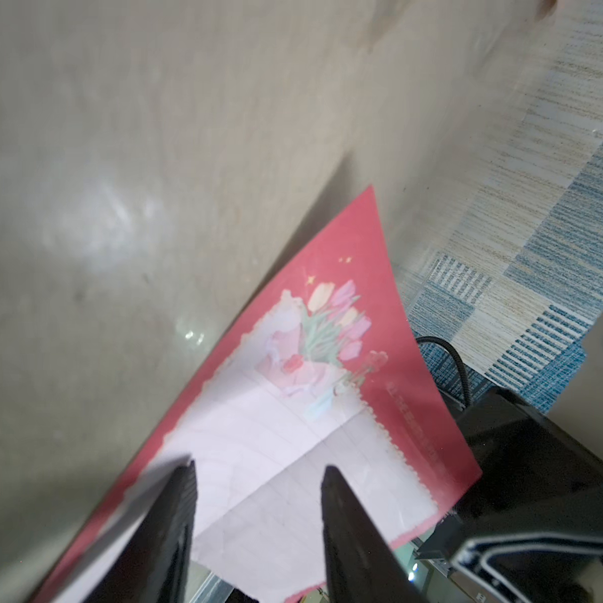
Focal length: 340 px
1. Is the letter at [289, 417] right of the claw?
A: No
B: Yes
B
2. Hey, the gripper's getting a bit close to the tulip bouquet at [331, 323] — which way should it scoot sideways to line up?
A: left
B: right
B
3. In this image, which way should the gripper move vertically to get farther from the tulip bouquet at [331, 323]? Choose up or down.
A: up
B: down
B
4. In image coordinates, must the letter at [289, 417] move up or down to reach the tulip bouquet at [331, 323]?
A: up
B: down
A
